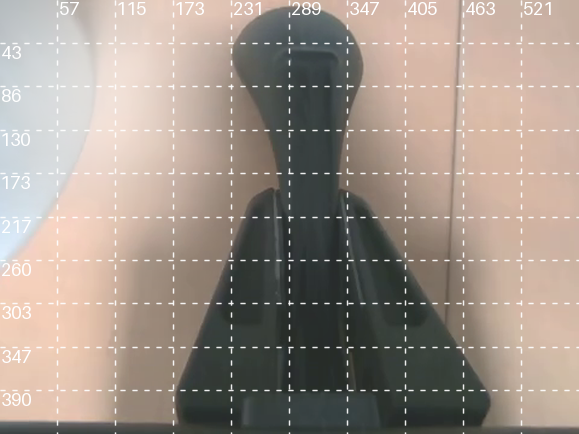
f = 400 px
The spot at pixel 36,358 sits 122 mm from the camera.
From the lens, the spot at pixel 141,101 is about 161 mm away.
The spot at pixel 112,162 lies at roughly 151 mm from the camera.
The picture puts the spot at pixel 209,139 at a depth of 157 mm.
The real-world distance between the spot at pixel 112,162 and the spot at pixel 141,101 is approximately 29 mm.
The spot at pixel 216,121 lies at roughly 160 mm from the camera.
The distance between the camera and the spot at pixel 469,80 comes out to 176 mm.
